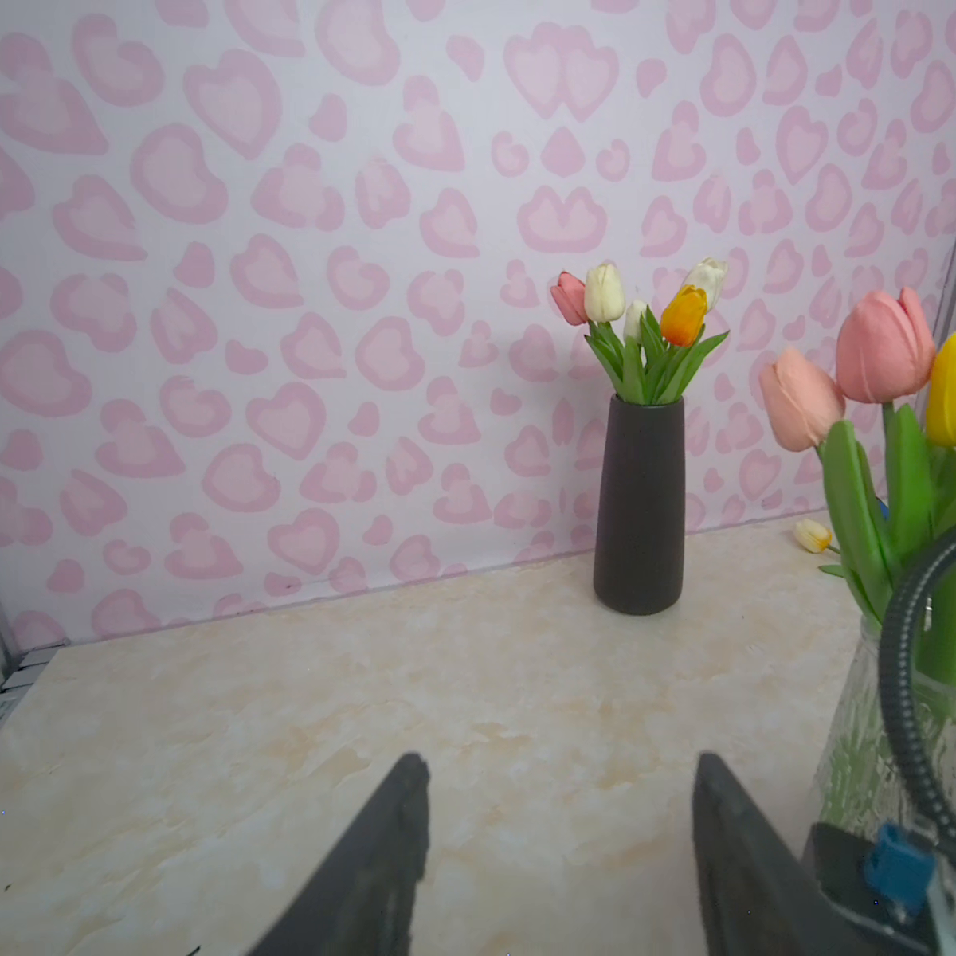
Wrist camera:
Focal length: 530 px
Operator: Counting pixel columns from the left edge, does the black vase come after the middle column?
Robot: yes
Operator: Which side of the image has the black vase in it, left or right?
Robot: right
